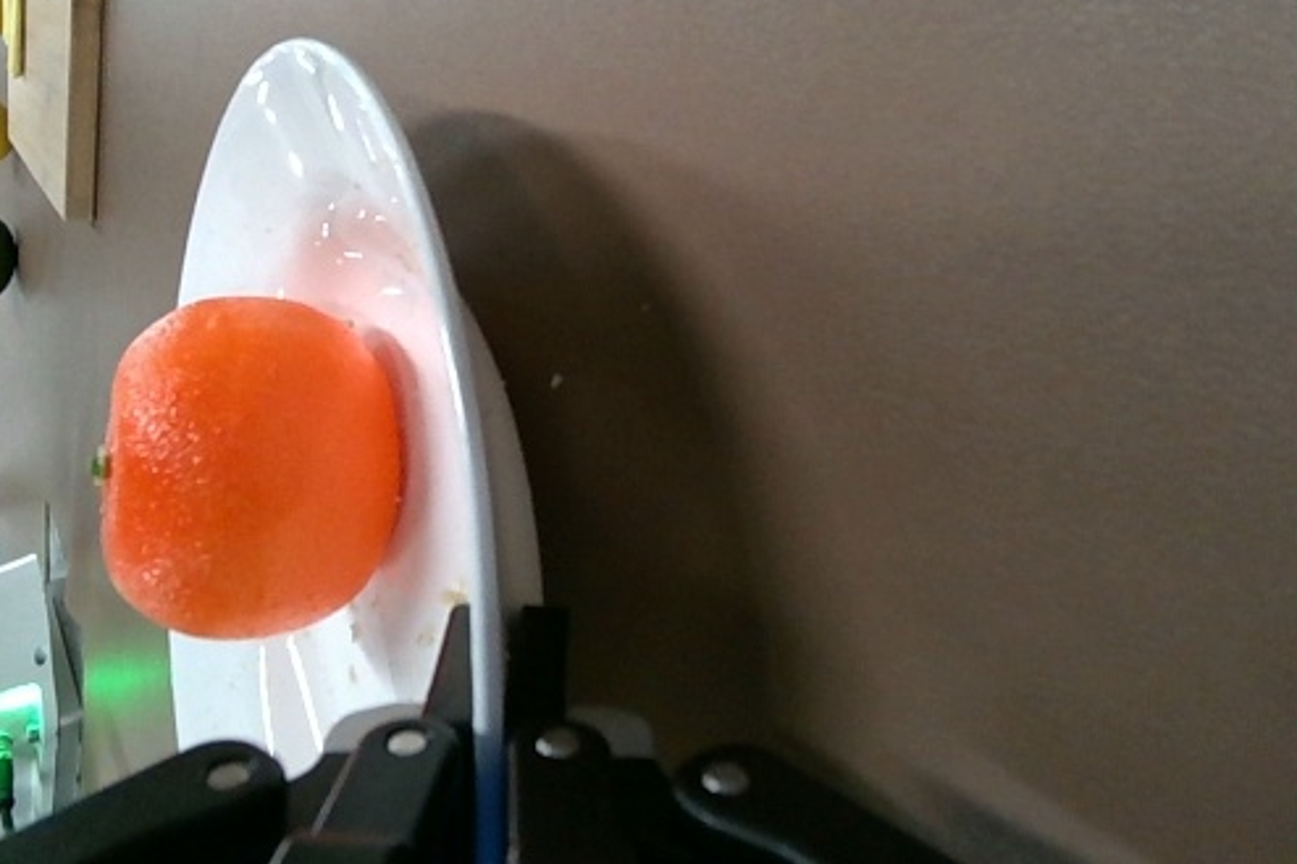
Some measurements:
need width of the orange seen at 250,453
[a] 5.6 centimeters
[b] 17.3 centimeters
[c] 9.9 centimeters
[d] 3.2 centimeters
a
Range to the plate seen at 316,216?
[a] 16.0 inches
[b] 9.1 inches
b
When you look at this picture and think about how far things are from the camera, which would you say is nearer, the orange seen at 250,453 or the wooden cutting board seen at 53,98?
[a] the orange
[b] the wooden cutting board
a
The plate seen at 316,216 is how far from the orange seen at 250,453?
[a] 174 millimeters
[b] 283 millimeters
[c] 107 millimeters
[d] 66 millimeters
d
